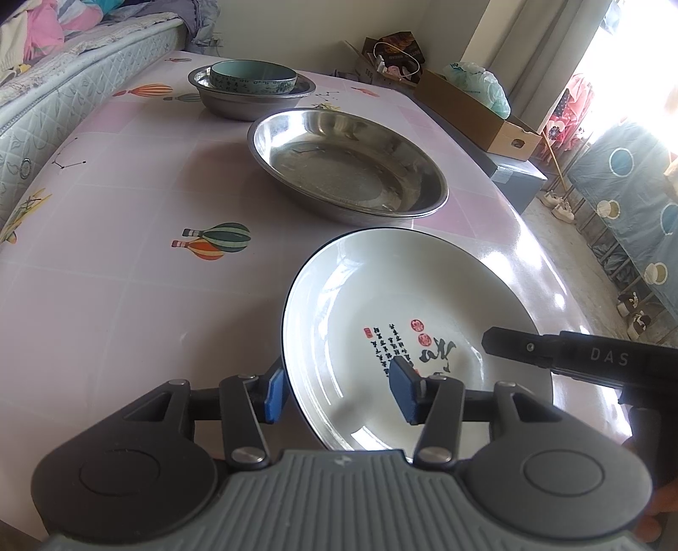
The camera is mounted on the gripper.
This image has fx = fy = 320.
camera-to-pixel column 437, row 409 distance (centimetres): 8.0
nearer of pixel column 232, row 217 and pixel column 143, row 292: pixel column 143, row 292
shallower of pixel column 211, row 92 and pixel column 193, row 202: pixel column 193, row 202
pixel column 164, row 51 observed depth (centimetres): 93.8
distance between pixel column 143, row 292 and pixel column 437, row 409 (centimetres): 17.5
